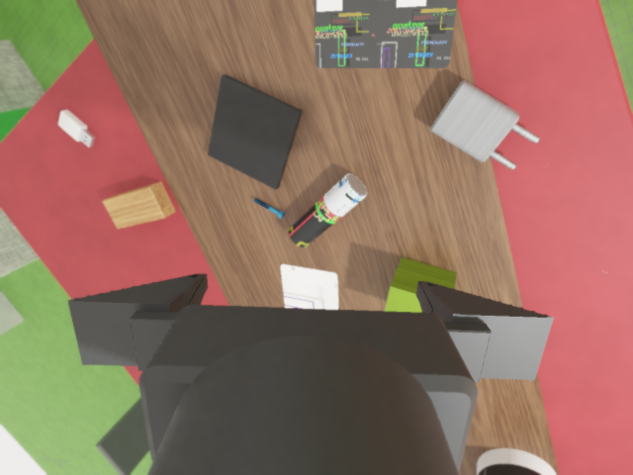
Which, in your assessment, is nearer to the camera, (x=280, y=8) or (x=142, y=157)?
(x=280, y=8)

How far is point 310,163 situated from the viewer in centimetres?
29.5

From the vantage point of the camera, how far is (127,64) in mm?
317

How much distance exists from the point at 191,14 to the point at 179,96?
0.06m

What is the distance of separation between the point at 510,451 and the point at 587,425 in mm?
69

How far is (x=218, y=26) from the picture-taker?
0.899 ft

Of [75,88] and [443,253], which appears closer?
[443,253]

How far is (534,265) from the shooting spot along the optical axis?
27.0 centimetres

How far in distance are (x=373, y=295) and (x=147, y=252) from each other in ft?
0.82

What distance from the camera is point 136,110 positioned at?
0.33 m

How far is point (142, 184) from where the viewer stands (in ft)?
1.23

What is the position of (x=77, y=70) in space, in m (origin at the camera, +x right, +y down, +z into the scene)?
(-0.212, -0.148, 0.342)

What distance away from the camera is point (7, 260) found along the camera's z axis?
48.25 inches

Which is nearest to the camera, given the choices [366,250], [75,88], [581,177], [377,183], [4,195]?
[581,177]

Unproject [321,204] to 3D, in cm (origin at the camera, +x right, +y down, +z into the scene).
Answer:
(0.4, -2.5, 28.6)

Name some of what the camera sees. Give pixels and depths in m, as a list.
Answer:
- battery [327,210]: 0.283 m
- block [139,206]: 0.364 m
- plug [75,128]: 0.363 m
- tile [252,131]: 0.294 m
- charger [479,124]: 0.225 m
- bolt [270,208]: 0.321 m

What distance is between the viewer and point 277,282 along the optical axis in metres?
0.36

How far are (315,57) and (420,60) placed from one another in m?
0.07
